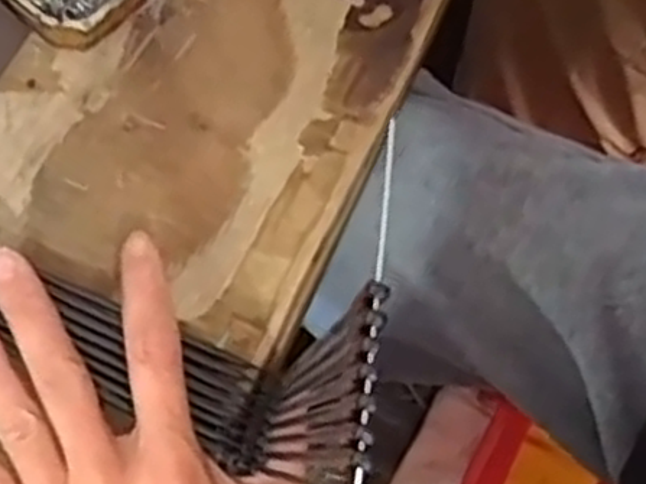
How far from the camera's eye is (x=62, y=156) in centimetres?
40.4

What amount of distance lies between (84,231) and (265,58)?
10.4cm

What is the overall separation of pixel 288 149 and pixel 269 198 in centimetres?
2.2

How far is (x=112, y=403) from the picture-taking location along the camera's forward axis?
36.8cm

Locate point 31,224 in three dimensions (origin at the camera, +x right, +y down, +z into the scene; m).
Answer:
(-0.115, -0.007, 0.397)

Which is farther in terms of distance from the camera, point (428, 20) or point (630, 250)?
point (630, 250)

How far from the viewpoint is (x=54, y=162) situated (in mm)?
403

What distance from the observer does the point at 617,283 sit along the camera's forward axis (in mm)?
475

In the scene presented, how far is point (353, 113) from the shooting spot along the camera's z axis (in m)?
0.411

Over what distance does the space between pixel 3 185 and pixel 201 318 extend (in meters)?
0.097

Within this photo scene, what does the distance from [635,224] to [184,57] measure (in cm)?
22.6

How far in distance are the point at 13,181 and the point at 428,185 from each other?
18.3 cm

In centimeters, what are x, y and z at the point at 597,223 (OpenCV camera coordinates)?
(12.8, -0.9, 47.4)

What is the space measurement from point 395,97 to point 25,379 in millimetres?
183

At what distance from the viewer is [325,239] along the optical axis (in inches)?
15.72

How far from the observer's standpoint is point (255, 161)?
0.408m

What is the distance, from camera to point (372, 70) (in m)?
0.417

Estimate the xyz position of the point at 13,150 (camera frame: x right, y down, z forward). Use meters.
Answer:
(-0.125, -0.037, 0.404)

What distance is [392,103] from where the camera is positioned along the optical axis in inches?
16.29
